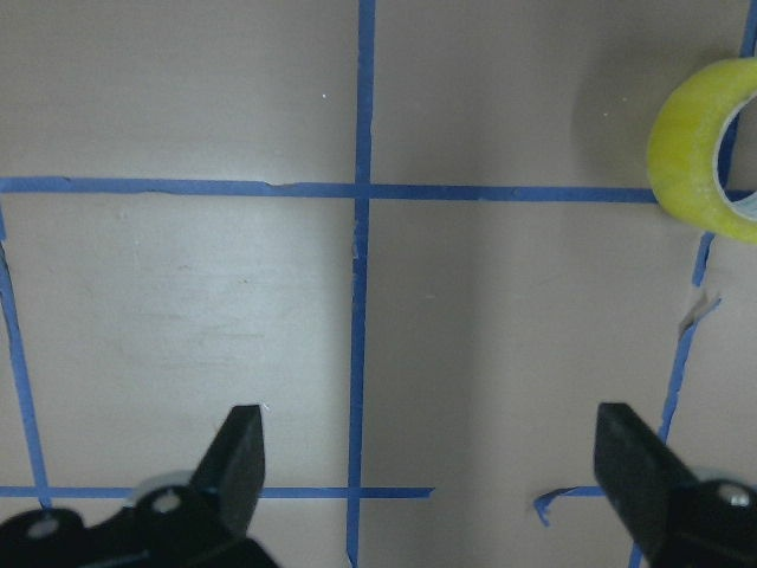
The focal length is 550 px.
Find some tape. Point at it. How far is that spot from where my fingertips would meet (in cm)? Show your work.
Where the fingertips would meet: at (428, 416), depth ≈ 15.9 cm
Tape: at (692, 123), depth ≈ 31.6 cm
Ahead = object depth - fingertip depth = 31.6 - 15.9 = 15.7 cm
Right of the fingertips ≈ 16.3 cm
Down from the fingertips ≈ -12.9 cm
Straight-line distance = √(ahead² + right² + down²) = √(15.7² + 16.3² + (-12.9)²) = 26.0 cm
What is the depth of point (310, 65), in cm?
33.7
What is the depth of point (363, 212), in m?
0.366
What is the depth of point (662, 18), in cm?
33.7
